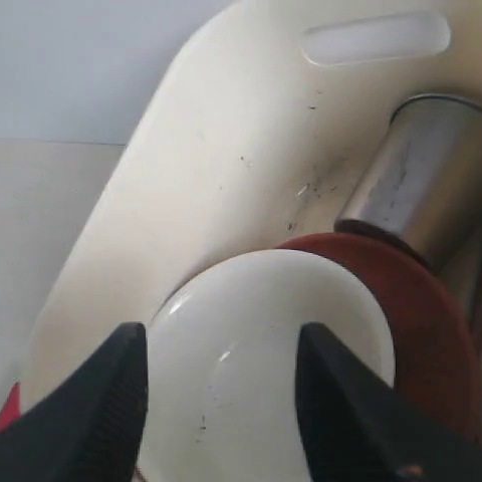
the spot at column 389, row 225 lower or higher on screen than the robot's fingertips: Higher.
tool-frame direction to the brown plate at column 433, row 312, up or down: Down.
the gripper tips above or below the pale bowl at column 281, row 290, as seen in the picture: Below.
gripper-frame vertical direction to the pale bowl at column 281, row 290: Down.
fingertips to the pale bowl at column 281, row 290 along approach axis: 5.1 inches.
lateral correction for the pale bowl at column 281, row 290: Right.
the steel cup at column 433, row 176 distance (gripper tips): 7.3 inches.
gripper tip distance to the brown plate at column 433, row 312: 5.6 inches.
